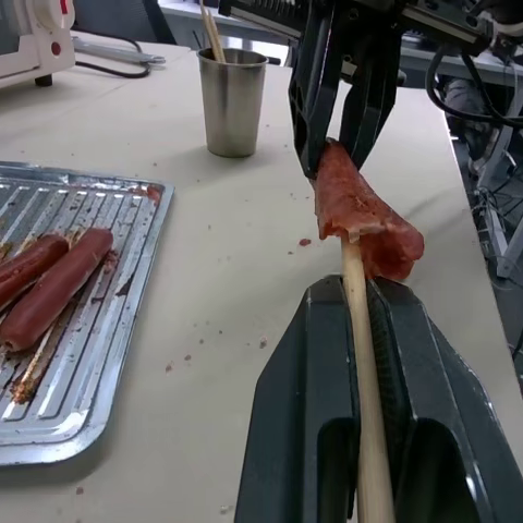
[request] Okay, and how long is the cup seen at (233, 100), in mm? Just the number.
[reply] 101
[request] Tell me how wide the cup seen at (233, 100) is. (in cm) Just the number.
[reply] 5.3
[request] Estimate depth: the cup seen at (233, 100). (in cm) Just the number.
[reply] 38.1
